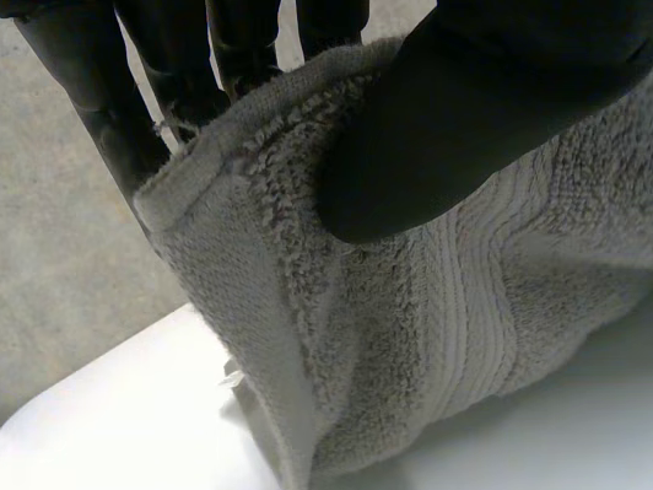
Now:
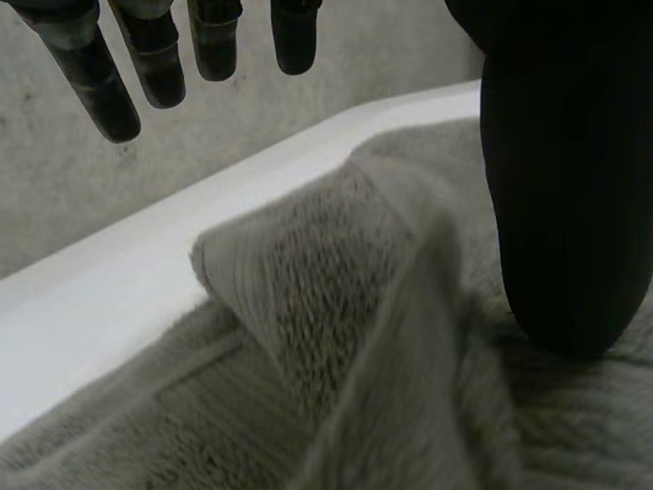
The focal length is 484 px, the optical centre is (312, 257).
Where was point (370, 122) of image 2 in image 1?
out of view
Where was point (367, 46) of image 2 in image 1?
out of view
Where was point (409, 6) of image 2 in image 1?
out of view
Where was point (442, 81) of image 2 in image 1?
out of view
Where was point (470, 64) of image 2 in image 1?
out of view
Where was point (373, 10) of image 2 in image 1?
out of view
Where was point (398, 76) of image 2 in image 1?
out of view
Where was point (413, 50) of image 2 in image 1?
out of view
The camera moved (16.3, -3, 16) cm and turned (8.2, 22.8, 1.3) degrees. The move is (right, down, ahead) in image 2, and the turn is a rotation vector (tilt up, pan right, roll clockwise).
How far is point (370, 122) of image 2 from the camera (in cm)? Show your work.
Match in image 1: out of view, so can't triangulate
Estimated depth ≈ 72.7 cm
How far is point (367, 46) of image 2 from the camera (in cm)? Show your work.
Match in image 1: out of view, so can't triangulate
Estimated depth ≈ 90.1 cm
